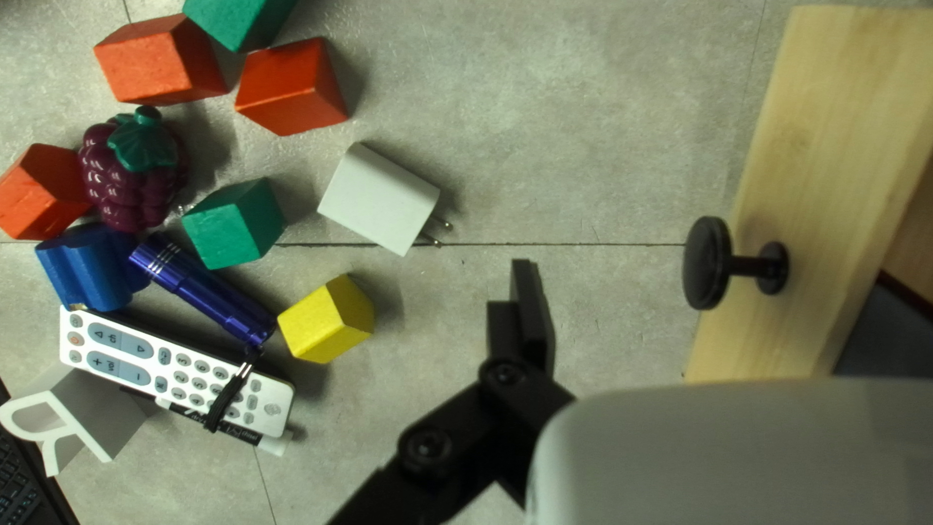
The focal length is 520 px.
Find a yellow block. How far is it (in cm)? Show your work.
Pixel: (328, 321)
Opposite edges: (289, 347), (367, 297)
Size in the image = √((367 − 289)² + (347 − 297)²) = 93 px
Actual size ≈ 5.3 cm
Distance = focal length × actual size / size in the image = 520 × 5.3 / 93 = 29.6 cm
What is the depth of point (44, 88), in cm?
27.3
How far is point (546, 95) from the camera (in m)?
0.26
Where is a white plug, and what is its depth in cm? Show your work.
Pixel: (380, 201)
Opposite edges: (334, 175), (424, 223)
Size in the image = √((424 − 334)² + (223 − 175)²) = 102 px
Actual size ≈ 5.2 cm
Distance = focal length × actual size / size in the image = 520 × 5.2 / 102 = 26.5 cm
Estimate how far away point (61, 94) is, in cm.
27.5
